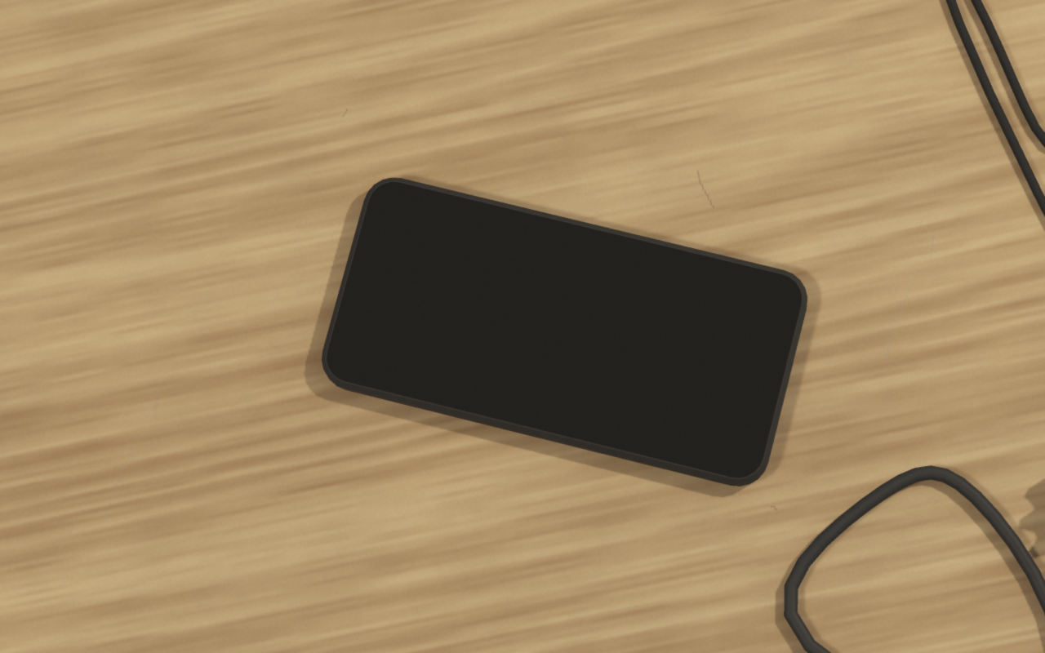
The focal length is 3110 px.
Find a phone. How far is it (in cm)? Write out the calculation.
Pixel: (566, 330)
Edge pixels: (343, 275), (787, 385)
Size in the image = √((787 − 343)² + (385 − 275)²) = 457 px
Actual size ≈ 15.6 cm
Depth = focal length × actual size / size in the image = 3110 × 15.6 / 457 = 106.2 cm
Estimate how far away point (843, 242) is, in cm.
106.8
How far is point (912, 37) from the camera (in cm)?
108.1
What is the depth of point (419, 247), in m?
1.069
